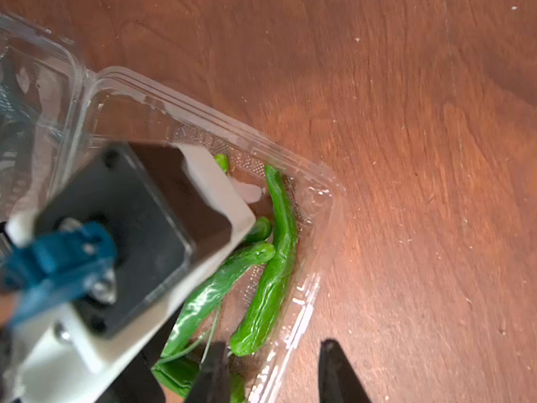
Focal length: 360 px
**Question:** Which side edge of the image, right or left, would the container @ (29, 112) reach if pushed sideways along the longest route out?
**Answer:** right

**Question:** With the camera held level facing south, which way from centre lies the container @ (29, 112), west or east?
**Answer:** east

